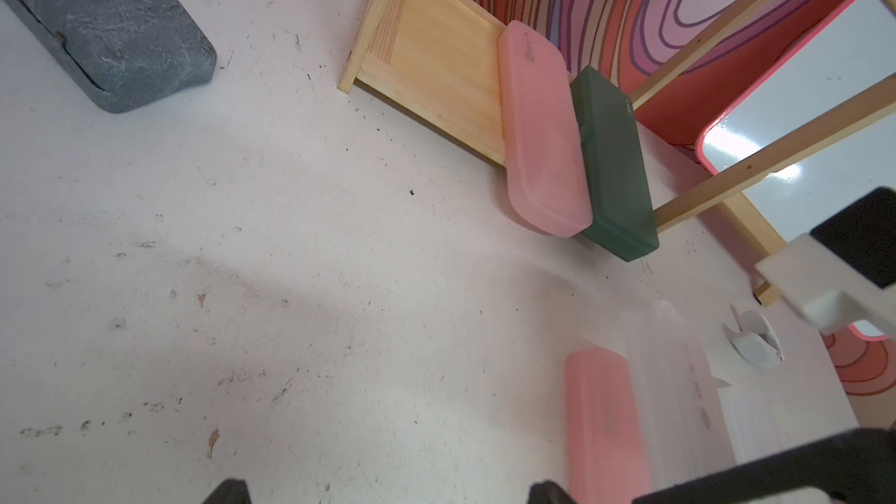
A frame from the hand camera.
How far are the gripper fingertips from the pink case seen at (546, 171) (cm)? 27.4 cm
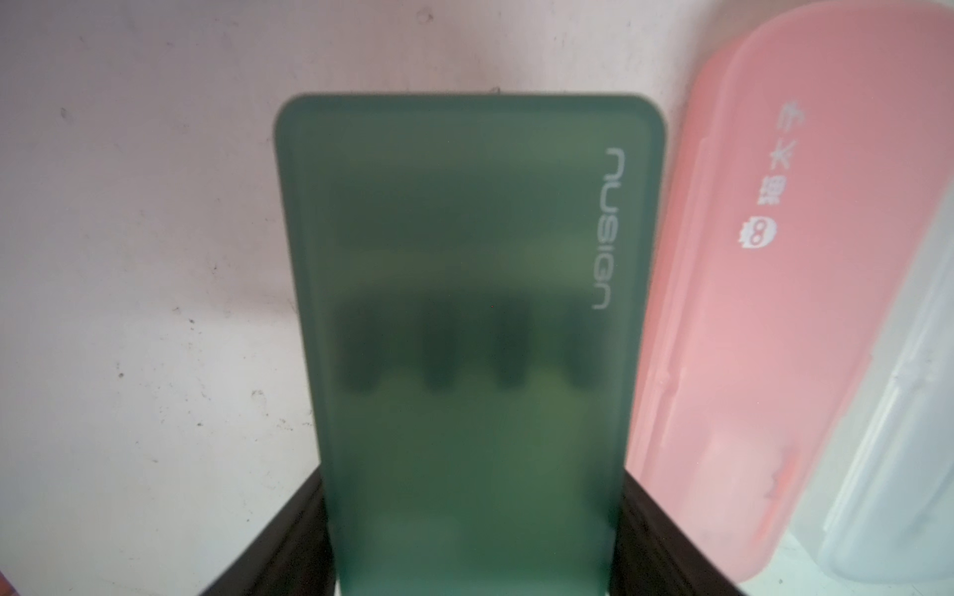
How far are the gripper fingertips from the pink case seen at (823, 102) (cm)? 15.2 cm
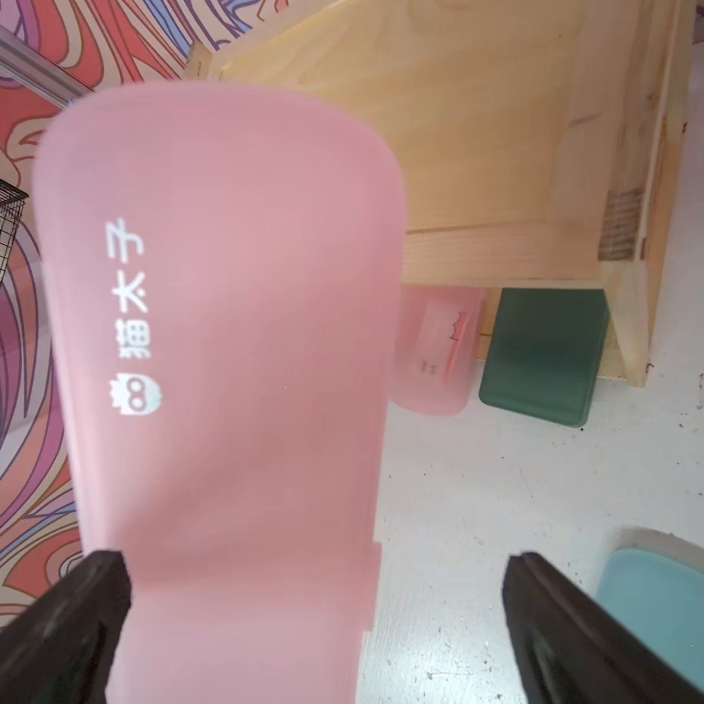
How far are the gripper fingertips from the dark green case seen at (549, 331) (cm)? 25.4 cm
